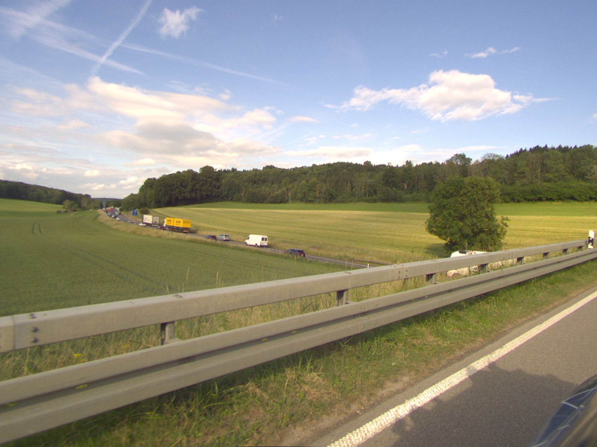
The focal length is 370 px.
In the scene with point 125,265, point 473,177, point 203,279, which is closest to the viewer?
point 203,279

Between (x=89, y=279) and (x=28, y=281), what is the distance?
4.92 m

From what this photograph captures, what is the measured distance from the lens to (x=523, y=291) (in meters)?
7.63

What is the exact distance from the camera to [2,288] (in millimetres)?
29191

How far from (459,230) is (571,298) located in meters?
52.7

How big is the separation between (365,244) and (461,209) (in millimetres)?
26047

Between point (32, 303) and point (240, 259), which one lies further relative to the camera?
point (240, 259)

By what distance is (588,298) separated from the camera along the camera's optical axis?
776 cm

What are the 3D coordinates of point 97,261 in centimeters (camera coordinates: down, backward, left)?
(459, -4532, 2535)

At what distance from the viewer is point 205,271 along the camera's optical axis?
41.4m

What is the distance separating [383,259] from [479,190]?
56.6 feet

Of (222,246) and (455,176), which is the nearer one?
(455,176)

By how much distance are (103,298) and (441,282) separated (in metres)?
26.6

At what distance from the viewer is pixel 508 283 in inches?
259

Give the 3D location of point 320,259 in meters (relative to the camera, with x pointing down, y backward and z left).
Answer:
(5.72, -61.05, -3.50)

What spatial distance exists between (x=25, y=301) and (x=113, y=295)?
5946 mm

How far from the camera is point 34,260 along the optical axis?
4353 cm

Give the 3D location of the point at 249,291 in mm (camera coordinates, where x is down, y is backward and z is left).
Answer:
(5636, -31548, 4262)

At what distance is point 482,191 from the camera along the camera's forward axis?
55.1 m

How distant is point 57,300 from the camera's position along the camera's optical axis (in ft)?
86.1

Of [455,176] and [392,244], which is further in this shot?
[392,244]

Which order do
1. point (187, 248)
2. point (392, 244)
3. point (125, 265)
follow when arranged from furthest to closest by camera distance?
point (392, 244) → point (187, 248) → point (125, 265)

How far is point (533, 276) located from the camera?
7.61m
